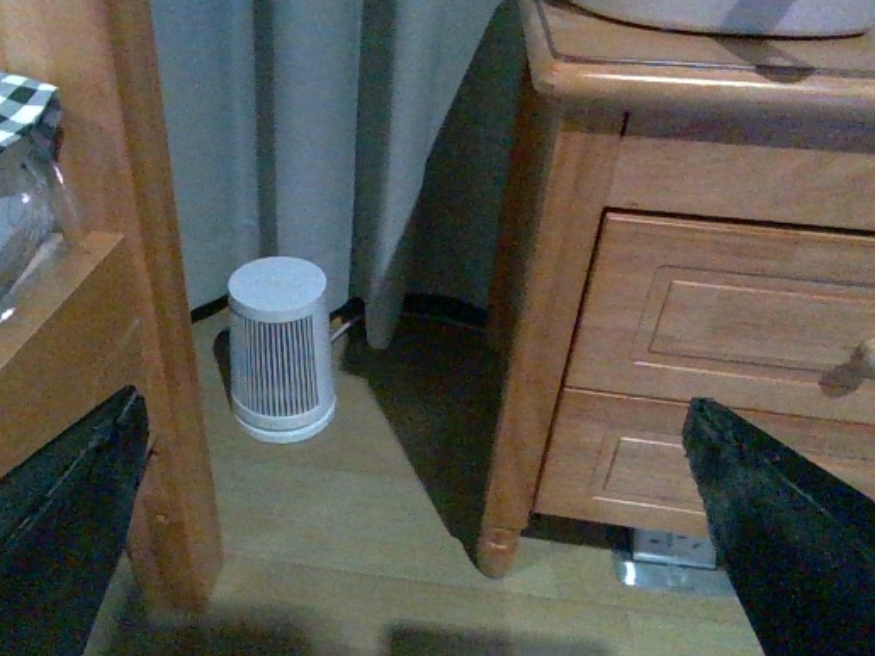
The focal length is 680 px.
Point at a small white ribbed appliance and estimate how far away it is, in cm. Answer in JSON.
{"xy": [281, 354], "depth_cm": 77.9}
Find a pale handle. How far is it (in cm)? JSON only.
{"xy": [874, 359], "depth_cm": 44.1}
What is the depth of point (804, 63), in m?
0.384
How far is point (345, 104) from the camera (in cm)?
79.8
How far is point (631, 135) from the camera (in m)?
0.396
